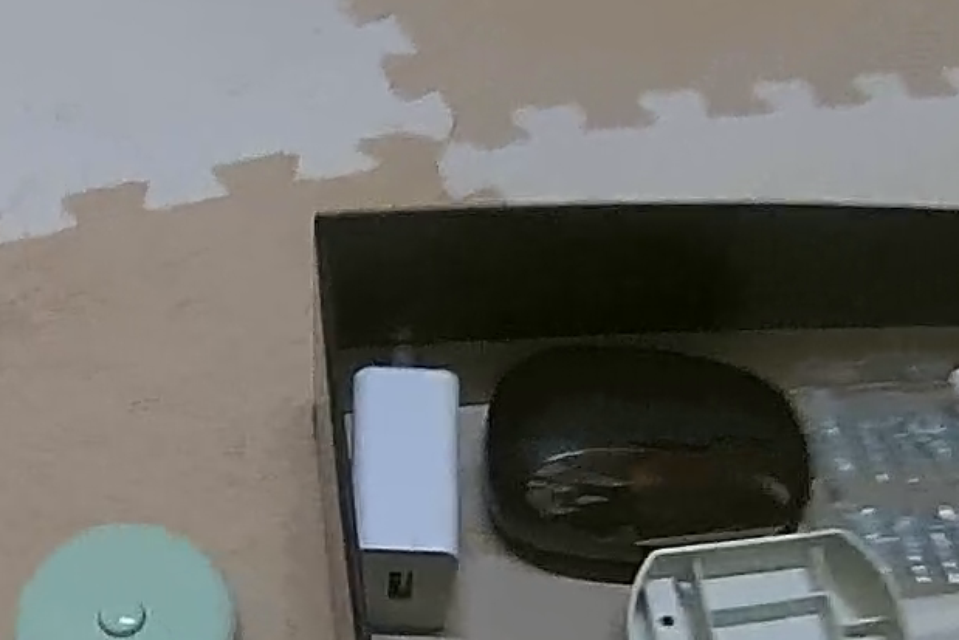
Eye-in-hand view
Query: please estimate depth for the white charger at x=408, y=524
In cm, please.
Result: The white charger at x=408, y=524 sits about 23.5cm away.
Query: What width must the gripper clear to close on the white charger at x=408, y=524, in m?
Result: Best guess: 0.021m.
